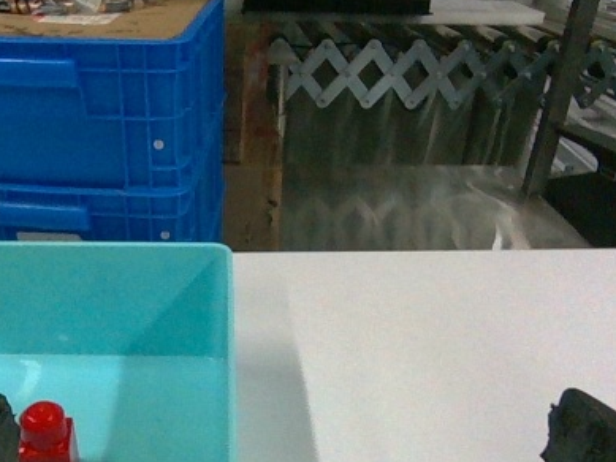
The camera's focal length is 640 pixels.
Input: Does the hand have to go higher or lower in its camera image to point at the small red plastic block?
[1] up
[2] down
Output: 2
